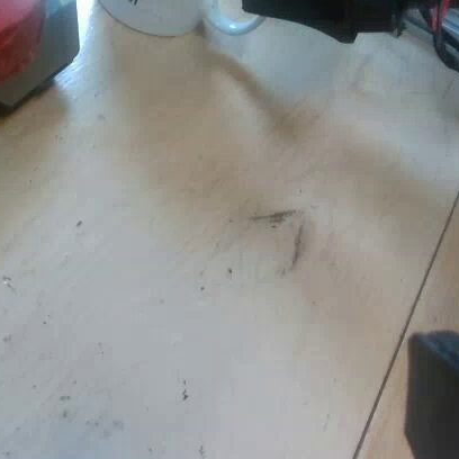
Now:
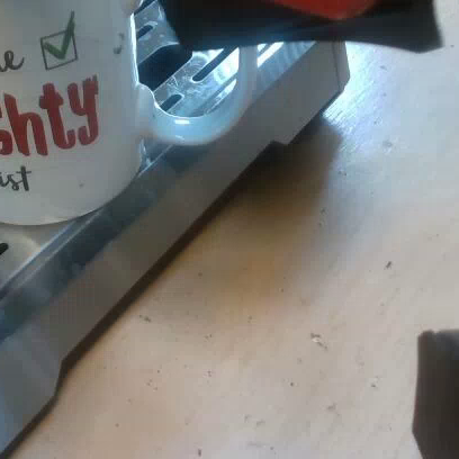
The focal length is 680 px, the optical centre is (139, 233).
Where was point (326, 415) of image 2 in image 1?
[2, 345]
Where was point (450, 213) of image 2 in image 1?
[136, 186]
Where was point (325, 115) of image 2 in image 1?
[56, 79]
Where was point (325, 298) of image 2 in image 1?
[22, 247]
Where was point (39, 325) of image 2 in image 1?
out of view
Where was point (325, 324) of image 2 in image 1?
[17, 269]
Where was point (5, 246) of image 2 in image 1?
out of view
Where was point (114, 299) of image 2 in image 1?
out of view
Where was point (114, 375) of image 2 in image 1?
out of view
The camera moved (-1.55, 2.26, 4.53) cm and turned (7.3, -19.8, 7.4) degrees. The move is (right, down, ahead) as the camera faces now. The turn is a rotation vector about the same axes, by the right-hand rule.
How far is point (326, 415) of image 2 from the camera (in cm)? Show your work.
Same point in image 1: (2, 345)
Lens distortion: small
Without the rotation = (2, 345) rotated by (-7.3, 19.8, -7.4) degrees = (260, 438)
Disparity in x = 260 - 326 = -66 px
Pixels from centre = 260 - 139 = 121 px
Depth = (focal length * move right - pixels from centre * move ahead) / disparity = (680 * (-1.55) - 121 * 4.53) / (-66) = (-1054 - 548.13) / (-66) = -1602.13 / (-66) = 24.3 cm
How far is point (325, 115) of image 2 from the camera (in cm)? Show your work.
Same point in image 1: (56, 79)
Lens distortion: small
Without the rotation = (56, 79) rotated by (-7.3, 19.8, -7.4) degrees = (279, 164)
Disparity in y = 164 - 115 = 49 px
Pixels from centre = 164 - 233 = -69 px
Depth = (focal length * move down - pixels from centre * move ahead) / disparity = (680 * 2.26 - (-69) * 4.53) / 49 = (1536.8 - (-312.57)) / 49 = 1849.37 / 49 = 37.7 cm
